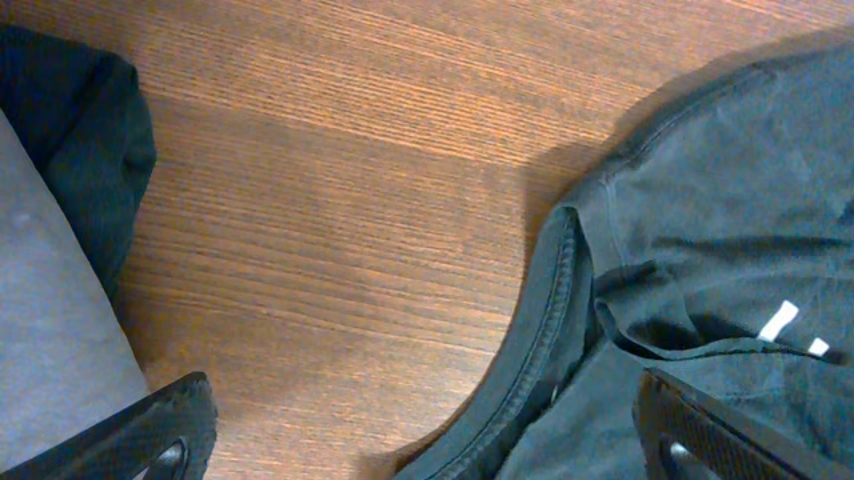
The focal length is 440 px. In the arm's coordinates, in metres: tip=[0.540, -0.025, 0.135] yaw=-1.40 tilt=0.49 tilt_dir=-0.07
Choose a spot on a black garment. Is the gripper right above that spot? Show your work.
Black garment: at (72, 104)
Going straight down, the gripper lands at: (393, 309)
Offset right in the image ≈ -0.130 m
Offset up in the image ≈ 0.088 m
Image right, in the arm's axes = (cos(yaw), sin(yaw)) = (cos(-1.40), sin(-1.40)) = (0.170, -0.985)
Image up, in the arm's axes = (-sin(yaw), cos(yaw)) = (0.985, 0.170)
Move = offset right × image right + offset up × image up = -0.130 × (0.170, -0.985) + 0.088 × (0.985, 0.170) = (0.065, 0.143) m
Goal = tip + move = (0.540, -0.025) + (0.065, 0.143) = (0.605, 0.118) m
Distance to move = √(0.065² + 0.143²) = 0.157 m
Lined up (within 0.02 m)? 0.157 ≥ 0.02, so no
